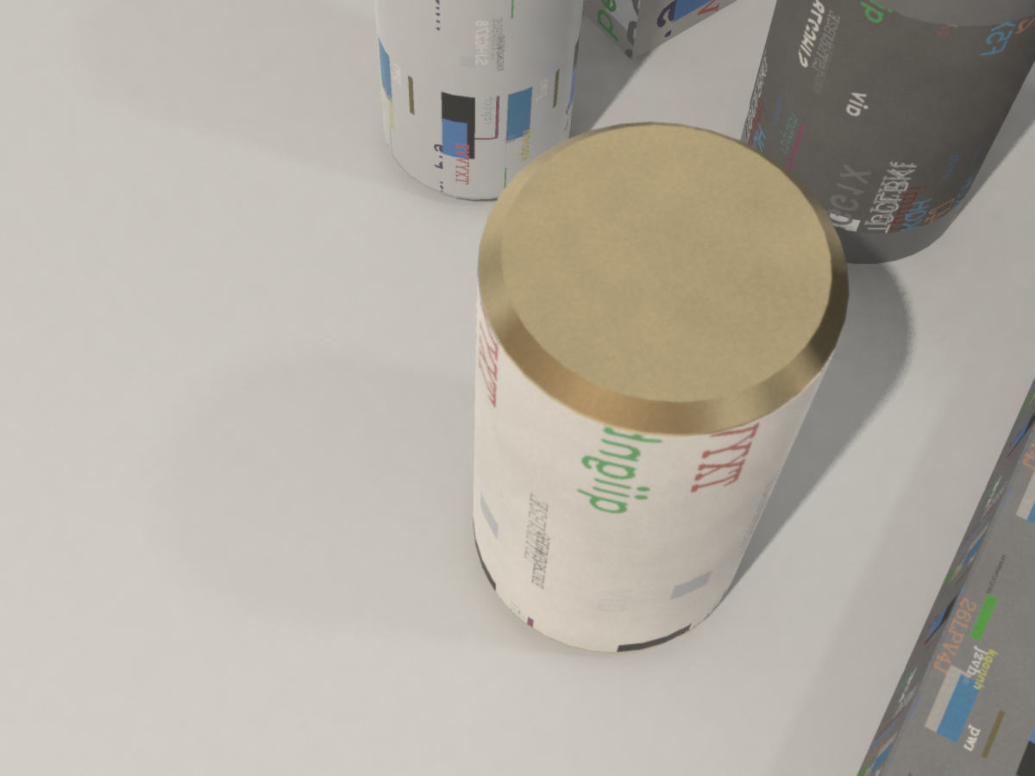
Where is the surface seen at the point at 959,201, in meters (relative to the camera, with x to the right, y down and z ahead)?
(0.119, -0.050, 0.394)

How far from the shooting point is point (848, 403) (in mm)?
382

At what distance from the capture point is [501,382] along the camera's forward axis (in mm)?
261

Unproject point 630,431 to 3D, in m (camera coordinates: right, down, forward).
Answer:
(0.019, 0.007, 0.244)

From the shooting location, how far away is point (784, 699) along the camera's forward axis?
1.127ft

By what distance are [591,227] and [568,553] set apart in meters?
0.073

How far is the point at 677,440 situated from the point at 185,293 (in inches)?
7.49

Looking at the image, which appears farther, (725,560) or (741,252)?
(725,560)

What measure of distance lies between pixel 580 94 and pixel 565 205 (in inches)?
6.99

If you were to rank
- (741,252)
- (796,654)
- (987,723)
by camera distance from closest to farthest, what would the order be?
(741,252), (987,723), (796,654)

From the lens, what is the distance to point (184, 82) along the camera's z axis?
42.6 cm

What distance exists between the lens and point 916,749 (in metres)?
0.299

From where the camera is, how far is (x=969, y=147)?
365mm

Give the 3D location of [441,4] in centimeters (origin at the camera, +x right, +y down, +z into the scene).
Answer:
(-1.8, -8.9, 34.0)

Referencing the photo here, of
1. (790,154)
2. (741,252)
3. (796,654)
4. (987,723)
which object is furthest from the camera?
(790,154)

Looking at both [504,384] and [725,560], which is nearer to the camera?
[504,384]

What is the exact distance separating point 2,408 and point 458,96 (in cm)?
14.1

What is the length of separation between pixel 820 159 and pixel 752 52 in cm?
7.9

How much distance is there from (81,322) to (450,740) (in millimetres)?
149

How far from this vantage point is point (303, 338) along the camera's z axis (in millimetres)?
386

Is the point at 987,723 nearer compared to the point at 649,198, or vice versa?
the point at 649,198

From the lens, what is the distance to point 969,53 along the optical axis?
0.328 metres

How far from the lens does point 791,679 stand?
0.346m
